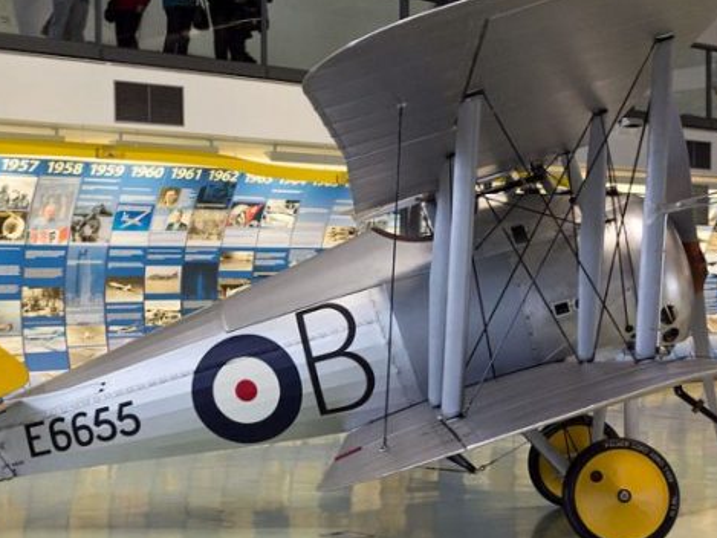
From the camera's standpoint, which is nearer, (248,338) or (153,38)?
(248,338)

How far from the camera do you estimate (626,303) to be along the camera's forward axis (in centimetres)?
591

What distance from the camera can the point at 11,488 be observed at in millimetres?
7219

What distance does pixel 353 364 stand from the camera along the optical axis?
5.79m

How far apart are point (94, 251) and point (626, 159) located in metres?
5.60

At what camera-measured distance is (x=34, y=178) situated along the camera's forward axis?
8835 mm

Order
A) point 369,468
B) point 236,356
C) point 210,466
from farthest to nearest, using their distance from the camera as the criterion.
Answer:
point 210,466, point 236,356, point 369,468

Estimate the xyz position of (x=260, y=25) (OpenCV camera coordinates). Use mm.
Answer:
(-826, -2057, 9406)

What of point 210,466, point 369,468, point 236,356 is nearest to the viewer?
point 369,468

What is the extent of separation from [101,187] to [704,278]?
16.6ft

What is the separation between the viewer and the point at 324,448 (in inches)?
360

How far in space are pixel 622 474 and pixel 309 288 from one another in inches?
72.2

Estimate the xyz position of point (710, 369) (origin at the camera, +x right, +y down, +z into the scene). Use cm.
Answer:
(148, 42, 476)

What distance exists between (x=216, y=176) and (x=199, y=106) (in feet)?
3.19

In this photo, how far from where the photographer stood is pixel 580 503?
5.36 metres

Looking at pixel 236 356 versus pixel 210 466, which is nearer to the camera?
pixel 236 356

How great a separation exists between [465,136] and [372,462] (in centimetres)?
147

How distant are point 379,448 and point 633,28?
85.2 inches

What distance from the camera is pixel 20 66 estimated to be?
7.98 m

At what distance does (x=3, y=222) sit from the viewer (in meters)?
8.89

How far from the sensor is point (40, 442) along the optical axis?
5.80 metres

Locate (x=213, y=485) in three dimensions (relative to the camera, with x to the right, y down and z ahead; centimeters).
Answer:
(-97, 144, 742)
